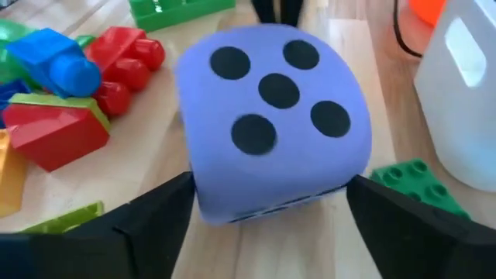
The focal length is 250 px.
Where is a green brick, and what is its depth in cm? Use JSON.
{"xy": [407, 177], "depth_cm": 14.8}
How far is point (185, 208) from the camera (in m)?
0.095
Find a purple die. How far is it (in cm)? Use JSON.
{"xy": [274, 111], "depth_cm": 9.6}
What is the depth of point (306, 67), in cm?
10.8
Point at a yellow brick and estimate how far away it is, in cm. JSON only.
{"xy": [12, 160], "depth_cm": 17.5}
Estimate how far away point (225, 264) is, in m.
0.142
